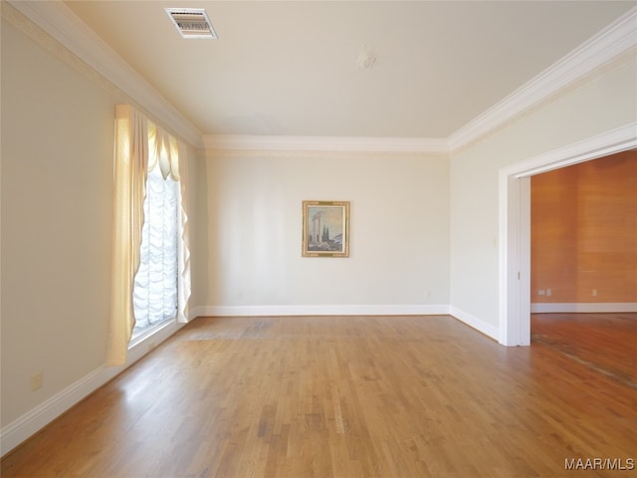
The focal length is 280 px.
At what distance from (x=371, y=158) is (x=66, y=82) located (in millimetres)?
4278

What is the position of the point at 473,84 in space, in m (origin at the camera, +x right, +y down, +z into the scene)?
(1.78, -1.78, 3.26)

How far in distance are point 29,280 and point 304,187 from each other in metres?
3.89

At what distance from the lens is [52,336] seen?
87.9 inches

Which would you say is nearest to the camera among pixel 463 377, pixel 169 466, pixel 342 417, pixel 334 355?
pixel 169 466

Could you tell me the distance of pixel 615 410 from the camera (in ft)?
7.86

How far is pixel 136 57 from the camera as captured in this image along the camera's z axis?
111 inches

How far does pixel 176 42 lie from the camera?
8.45 ft

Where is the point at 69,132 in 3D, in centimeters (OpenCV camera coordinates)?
(-211, -90, 240)

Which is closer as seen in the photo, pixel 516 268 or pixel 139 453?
pixel 139 453

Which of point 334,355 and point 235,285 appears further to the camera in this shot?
point 235,285

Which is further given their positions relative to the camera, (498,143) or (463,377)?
(498,143)

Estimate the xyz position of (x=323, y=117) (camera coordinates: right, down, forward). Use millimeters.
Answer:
(81, -1802, 4188)

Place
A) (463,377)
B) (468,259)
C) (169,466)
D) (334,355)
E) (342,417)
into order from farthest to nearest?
(468,259), (334,355), (463,377), (342,417), (169,466)

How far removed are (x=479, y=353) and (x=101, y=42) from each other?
5.25m

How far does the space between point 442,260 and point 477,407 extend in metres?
3.27

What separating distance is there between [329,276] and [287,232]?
3.73ft

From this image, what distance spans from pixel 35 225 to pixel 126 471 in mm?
1817

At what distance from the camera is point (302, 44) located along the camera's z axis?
2.59 m

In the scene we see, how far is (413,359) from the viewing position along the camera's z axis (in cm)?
341

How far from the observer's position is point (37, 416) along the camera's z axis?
2.09m

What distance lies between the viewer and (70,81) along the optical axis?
94.7 inches

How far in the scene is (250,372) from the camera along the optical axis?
121 inches
